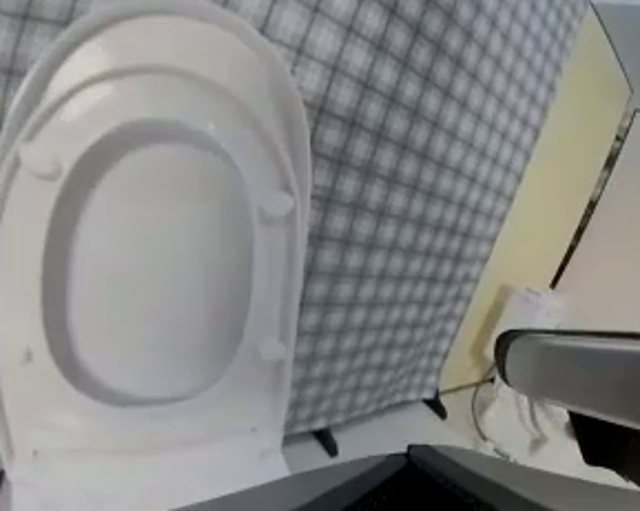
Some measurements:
The scene depth at point x=508, y=282 is 1.21 metres.
The z-distance from the camera to point x=187, y=51 is 0.32 metres.
From point x=508, y=282 to point x=253, y=191 it is 1.19 metres.
The real-world distance between point x=399, y=142 and point x=187, y=51 is approximately 0.52 metres.
